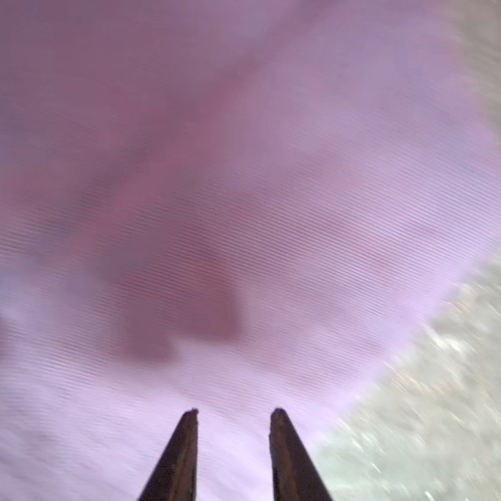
If the hand keeps moving straight where it points, how far until the fingertips are level with the purple cloth located at <153, 204>? -> 58 mm
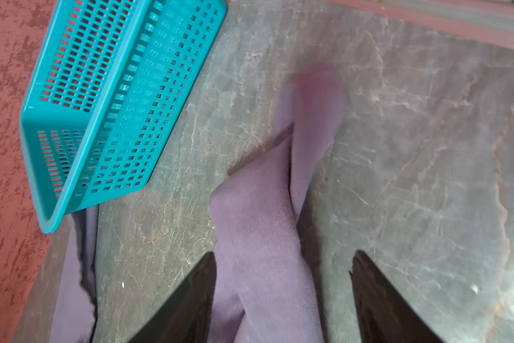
If the hand keeps moving straight where it points, how far until the fingertips are level with the purple cloth located at <264, 305>? -> 41 mm
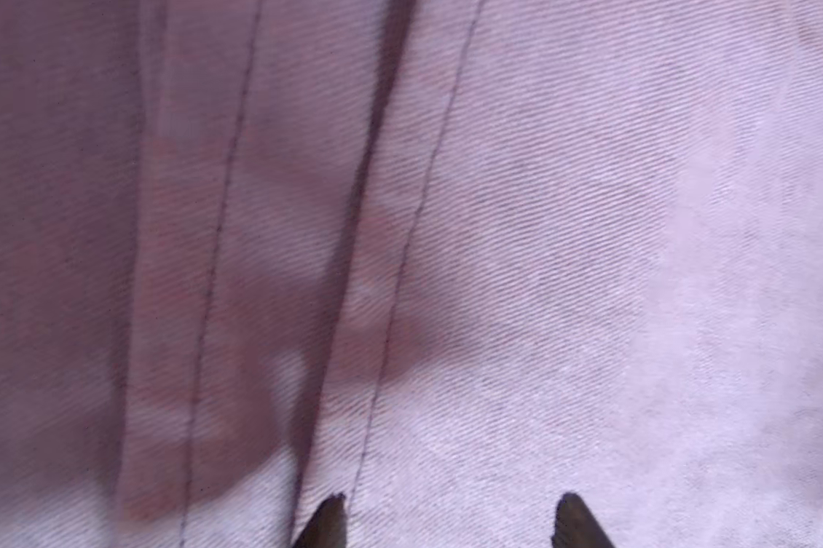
If the hand keeps moving straight where it points, how far until the fingertips are level with the purple cloth located at <555, 212>? -> 48 mm
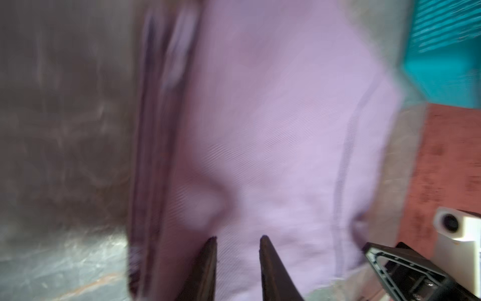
If the hand keeps moving straight where it points, how far until the fingertips are level with the teal basket located at <430, 55>? -> 255 mm
